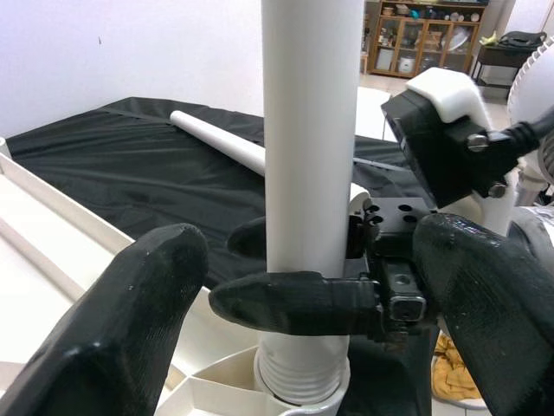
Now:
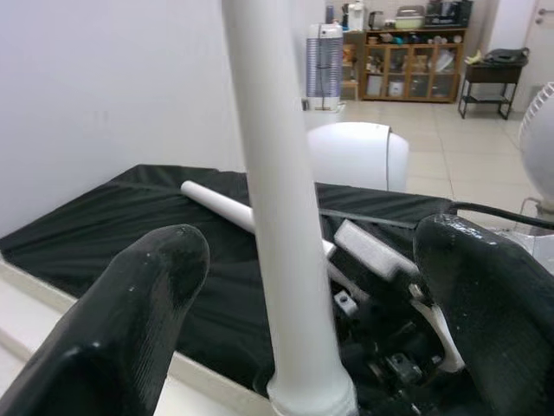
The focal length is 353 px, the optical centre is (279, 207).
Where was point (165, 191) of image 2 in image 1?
[155, 120]
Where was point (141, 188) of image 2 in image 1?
[131, 116]
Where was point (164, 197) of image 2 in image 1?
[152, 124]
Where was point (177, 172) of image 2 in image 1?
[169, 104]
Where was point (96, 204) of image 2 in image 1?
[85, 126]
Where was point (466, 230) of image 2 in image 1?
on the gripper
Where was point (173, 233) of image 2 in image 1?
on the gripper
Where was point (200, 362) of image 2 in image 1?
hidden
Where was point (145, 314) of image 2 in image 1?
on the gripper
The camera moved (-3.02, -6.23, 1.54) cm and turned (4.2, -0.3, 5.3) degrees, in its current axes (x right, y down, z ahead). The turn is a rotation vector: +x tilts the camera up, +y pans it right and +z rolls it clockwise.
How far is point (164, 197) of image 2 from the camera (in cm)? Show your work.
Match in image 1: (152, 124)
Lens distortion: small
With the camera's turn undone = (152, 124) rotated by (-4.2, 0.3, -5.3) degrees = (150, 163)
Disparity in y = 163 − 197 = -34 px
Pixels from centre = 163 − 207 = -44 px
Depth = (focal length × move down − pixels from centre × move ahead) ÷ disparity = (353 × (-6.23) − (-44) × 1.54) ÷ (-34) = (-2199.19 − (-67.76)) ÷ (-34) = -2131.43 ÷ (-34) = 62.7 cm
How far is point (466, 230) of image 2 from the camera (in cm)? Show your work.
Match in image 1: it moves with the camera, so can't triangulate
Estimated depth ≈ 8.2 cm
